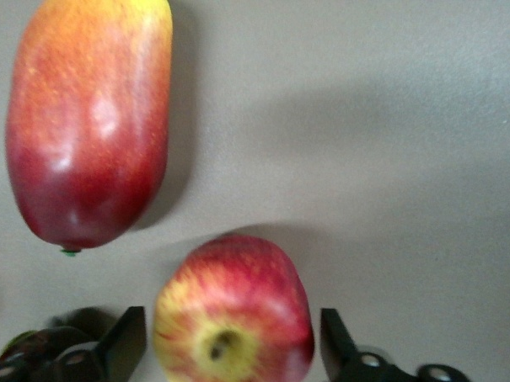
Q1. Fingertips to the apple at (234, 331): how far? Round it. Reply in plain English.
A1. Distance from the claw tips to the apple at (234, 331) is estimated at 4 cm.

